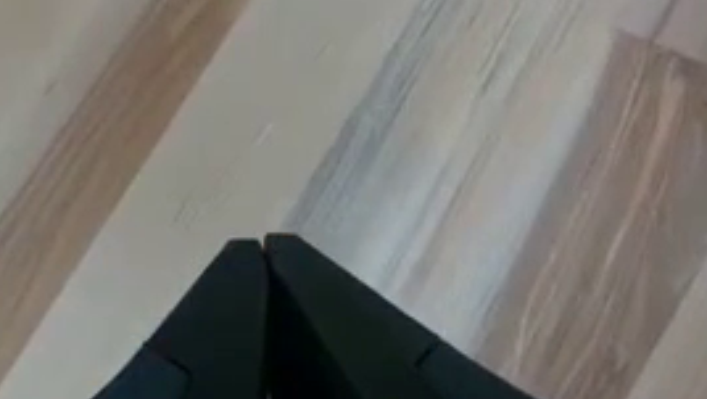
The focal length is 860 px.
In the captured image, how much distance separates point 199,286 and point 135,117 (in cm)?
16.4

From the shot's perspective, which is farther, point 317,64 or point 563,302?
point 317,64

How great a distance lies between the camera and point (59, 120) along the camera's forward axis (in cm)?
24.5

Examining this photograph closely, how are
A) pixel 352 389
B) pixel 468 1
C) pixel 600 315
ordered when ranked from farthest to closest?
pixel 468 1
pixel 600 315
pixel 352 389

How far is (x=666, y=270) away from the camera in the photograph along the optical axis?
0.212 m

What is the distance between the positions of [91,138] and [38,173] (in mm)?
19

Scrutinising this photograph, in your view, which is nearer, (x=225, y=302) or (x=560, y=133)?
(x=225, y=302)

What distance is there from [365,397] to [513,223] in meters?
0.156

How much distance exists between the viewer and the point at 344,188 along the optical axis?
8.95 inches

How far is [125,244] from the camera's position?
0.232m

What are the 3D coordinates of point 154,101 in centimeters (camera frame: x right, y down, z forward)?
(-5.8, -2.8, 24.1)

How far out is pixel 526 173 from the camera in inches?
8.73

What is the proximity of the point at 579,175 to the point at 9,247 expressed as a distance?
0.155m

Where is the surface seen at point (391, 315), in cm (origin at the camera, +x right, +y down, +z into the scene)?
(0.3, 1.1, 8.4)

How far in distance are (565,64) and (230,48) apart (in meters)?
0.089

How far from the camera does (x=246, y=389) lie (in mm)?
67

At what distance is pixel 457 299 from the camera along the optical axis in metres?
0.217

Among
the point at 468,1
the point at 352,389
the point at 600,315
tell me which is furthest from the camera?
the point at 468,1

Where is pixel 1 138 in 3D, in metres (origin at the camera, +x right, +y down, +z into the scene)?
(-0.107, -0.018, 0.246)

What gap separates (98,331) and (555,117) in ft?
0.428

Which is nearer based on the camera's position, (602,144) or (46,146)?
(602,144)

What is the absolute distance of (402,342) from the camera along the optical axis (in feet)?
0.257

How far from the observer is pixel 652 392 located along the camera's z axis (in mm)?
206
